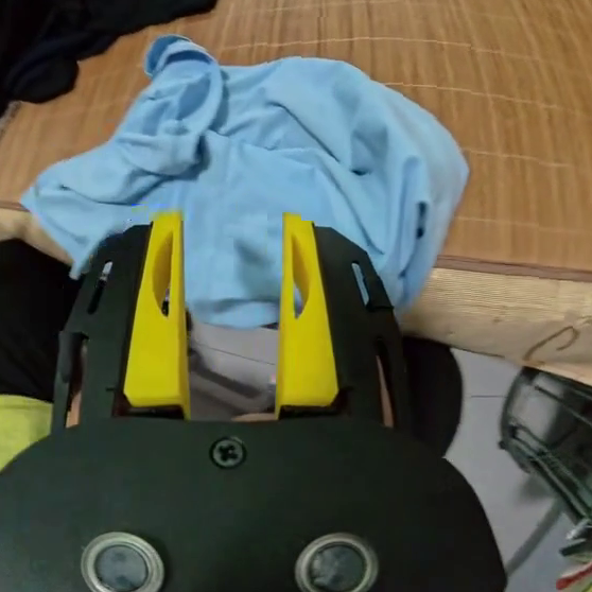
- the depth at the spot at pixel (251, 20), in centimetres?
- about 25.5 centimetres
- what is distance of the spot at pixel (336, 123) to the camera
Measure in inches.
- about 8.6 inches
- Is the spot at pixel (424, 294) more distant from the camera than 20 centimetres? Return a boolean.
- true
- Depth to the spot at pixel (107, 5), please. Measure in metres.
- about 0.252 metres
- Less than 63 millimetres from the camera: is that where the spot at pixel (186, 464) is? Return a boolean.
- true
